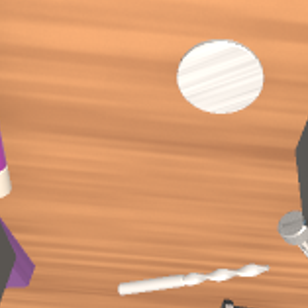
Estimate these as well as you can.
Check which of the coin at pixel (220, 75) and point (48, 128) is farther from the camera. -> point (48, 128)
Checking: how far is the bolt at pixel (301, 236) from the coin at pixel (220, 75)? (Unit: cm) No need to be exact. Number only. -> 7
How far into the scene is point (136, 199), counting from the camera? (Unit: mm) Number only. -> 176
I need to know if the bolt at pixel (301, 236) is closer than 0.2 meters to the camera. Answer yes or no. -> Yes
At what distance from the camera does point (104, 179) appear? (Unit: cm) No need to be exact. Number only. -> 17
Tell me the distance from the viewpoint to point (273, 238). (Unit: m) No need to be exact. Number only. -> 0.18
